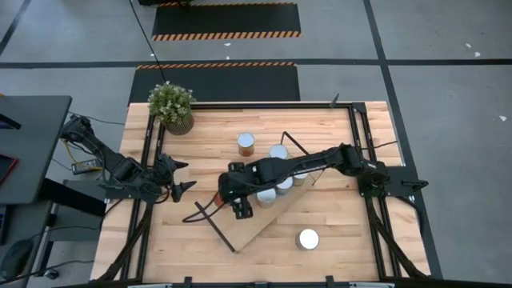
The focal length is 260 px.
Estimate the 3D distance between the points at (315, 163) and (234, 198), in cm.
26.3
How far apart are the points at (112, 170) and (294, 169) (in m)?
0.53
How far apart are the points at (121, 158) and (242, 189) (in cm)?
38.7
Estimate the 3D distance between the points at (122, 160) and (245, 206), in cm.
39.4
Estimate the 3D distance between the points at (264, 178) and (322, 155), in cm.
16.6
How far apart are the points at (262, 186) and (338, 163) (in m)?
0.21
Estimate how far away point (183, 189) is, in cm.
83.9
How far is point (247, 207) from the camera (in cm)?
79.0
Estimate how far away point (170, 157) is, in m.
0.91
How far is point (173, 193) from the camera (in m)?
0.83
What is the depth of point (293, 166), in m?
0.67
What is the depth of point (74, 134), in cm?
77.1
